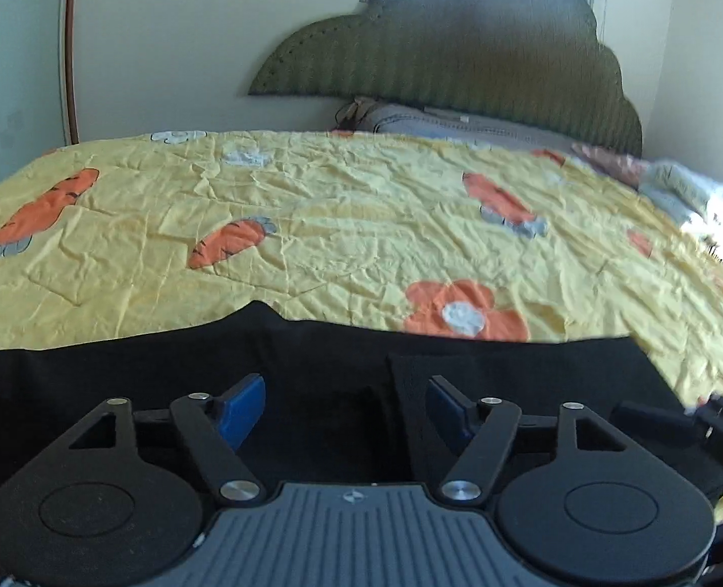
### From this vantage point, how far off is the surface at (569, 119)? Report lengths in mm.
1449 millimetres.

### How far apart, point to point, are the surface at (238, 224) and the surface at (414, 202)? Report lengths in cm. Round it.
20 centimetres.

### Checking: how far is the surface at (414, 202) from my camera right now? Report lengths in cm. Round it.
42 centimetres.

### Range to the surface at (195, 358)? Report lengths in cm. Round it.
19 centimetres.

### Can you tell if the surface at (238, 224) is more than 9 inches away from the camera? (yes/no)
Yes.

